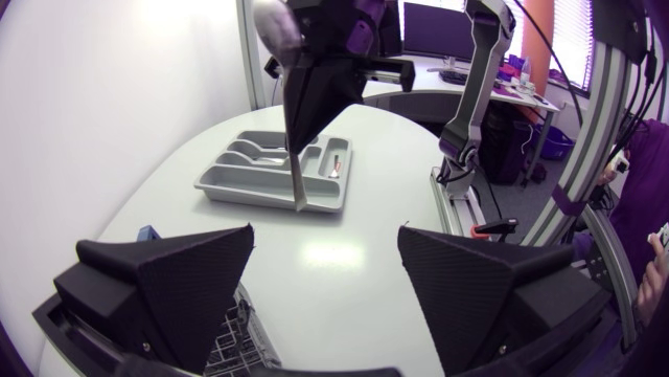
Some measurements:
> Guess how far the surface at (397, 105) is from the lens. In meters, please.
The camera is 2.297 m from the surface at (397, 105).
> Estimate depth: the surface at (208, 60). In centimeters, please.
It's roughly 94.2 cm from the lens.
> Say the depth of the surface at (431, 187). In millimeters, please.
Close to 543 mm.
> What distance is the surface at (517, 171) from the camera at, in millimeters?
About 1425 mm from the camera.
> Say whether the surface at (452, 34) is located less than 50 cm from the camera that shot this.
No.
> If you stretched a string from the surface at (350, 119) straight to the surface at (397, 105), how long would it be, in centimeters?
About 163.8 cm apart.
